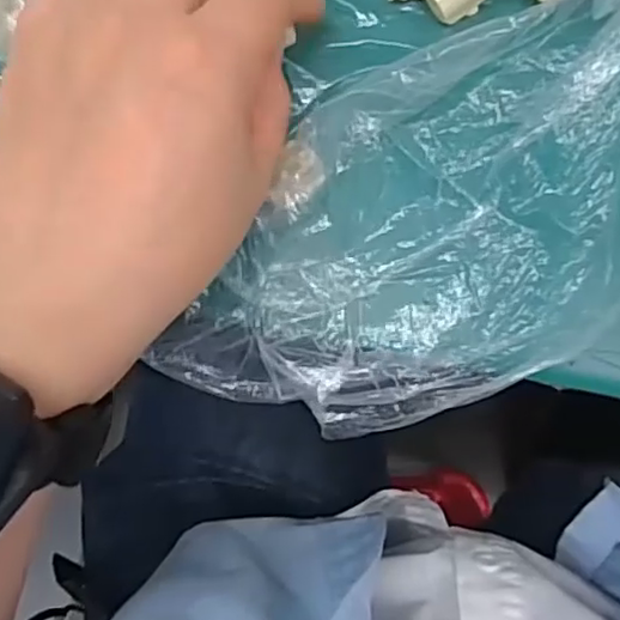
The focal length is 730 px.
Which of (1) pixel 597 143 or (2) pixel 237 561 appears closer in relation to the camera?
(1) pixel 597 143

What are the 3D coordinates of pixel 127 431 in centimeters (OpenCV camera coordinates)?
(-12.4, 8.2, 51.2)

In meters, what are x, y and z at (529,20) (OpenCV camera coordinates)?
(0.077, -0.102, 0.245)

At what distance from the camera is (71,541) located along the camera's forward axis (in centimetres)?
49.6

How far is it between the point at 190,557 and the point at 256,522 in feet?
0.12

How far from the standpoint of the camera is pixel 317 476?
46.9 centimetres

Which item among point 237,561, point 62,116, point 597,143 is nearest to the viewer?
point 62,116

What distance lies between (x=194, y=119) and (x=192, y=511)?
30.5 centimetres

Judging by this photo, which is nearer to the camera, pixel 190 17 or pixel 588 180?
pixel 190 17

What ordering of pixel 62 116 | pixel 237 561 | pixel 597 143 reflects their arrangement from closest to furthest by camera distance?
pixel 62 116 → pixel 597 143 → pixel 237 561

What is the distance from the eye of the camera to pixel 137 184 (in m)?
0.18

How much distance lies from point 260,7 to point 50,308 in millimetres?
99

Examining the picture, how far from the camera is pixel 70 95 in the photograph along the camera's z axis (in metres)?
0.19

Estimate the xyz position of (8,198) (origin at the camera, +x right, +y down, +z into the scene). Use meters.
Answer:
(-0.080, -0.030, 0.196)

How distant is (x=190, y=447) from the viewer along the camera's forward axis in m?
0.46

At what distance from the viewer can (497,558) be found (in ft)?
1.00

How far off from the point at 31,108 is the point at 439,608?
23.7 cm

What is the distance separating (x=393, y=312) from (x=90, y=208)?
10.6 cm

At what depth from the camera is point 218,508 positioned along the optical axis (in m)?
0.44

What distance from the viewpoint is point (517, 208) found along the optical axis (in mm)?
238

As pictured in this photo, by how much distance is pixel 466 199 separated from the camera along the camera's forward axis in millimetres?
241

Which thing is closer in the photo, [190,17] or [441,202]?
[190,17]

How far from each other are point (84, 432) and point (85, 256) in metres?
0.05
